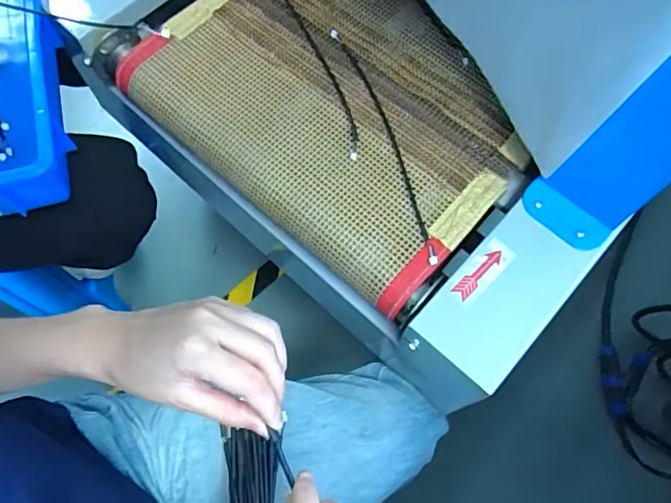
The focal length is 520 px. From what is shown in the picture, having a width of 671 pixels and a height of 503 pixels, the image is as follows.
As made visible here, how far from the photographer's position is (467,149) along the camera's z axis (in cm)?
50.8

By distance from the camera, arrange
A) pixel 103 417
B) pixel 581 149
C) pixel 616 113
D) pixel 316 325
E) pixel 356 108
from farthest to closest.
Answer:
1. pixel 316 325
2. pixel 356 108
3. pixel 103 417
4. pixel 581 149
5. pixel 616 113

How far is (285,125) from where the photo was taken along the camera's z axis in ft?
1.732

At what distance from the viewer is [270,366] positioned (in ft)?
0.983

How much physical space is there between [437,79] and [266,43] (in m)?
0.185

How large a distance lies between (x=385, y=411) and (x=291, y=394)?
0.099 metres

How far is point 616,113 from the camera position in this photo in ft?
1.224

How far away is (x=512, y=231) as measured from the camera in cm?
46.6

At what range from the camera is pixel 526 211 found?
47.5 centimetres

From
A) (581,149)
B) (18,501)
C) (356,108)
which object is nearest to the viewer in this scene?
(18,501)

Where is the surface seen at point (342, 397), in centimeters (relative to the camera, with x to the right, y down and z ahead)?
(0.7, 15.1, 53.6)

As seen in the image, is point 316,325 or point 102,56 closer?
point 102,56

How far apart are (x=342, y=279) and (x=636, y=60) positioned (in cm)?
28.6

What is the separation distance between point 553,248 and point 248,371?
12.10 inches

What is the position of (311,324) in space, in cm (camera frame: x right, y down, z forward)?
(-4.8, 14.8, 105.9)

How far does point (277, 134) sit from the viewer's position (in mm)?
524

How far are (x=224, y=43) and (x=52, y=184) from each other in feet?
0.746

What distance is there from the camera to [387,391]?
55.8cm

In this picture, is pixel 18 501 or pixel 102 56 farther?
pixel 102 56

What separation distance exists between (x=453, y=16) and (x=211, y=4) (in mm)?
264

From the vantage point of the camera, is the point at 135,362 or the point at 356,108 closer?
the point at 135,362

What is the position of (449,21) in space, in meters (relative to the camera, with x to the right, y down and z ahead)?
(0.120, -0.241, 0.543)

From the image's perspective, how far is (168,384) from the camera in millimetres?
291
